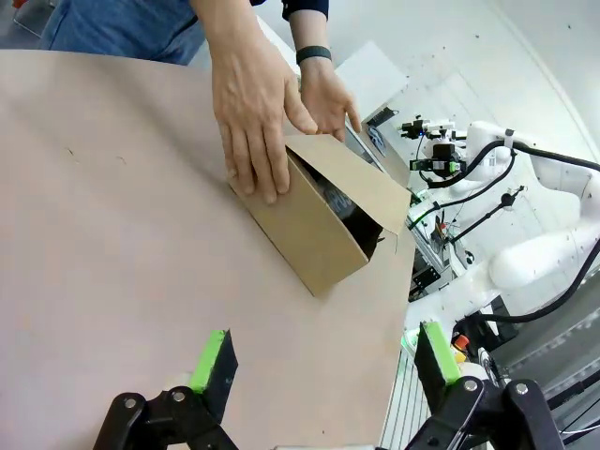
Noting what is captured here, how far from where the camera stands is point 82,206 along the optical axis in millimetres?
235

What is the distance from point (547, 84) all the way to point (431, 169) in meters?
2.996

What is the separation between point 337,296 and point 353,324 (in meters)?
0.046

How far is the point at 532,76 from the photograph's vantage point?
2.573 meters

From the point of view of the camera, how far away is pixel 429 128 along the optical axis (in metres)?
0.889

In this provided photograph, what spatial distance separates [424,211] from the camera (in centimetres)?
201.8

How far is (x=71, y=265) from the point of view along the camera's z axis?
7.99 inches

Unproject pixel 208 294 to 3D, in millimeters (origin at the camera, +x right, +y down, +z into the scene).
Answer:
(-81, 58, 292)

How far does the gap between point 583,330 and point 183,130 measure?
376.4 centimetres

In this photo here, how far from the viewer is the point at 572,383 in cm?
210.2

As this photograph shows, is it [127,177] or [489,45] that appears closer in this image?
[127,177]

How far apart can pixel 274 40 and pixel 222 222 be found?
1.210m

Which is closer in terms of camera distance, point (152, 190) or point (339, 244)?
point (152, 190)

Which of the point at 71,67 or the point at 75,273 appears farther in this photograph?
the point at 71,67

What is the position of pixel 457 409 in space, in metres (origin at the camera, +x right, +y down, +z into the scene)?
(0.044, 0.050, 0.079)

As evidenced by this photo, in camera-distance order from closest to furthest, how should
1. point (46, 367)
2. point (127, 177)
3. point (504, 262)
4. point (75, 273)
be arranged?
point (46, 367)
point (75, 273)
point (127, 177)
point (504, 262)

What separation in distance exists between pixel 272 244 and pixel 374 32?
3316 mm

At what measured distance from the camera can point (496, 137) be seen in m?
0.756

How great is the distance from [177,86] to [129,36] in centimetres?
16.8

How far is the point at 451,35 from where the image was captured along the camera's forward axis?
2734mm

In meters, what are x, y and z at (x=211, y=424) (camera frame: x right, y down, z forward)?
(-0.025, 0.055, 0.084)

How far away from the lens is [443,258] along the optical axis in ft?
6.679

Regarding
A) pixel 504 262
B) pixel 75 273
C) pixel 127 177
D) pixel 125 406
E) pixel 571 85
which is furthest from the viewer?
pixel 571 85
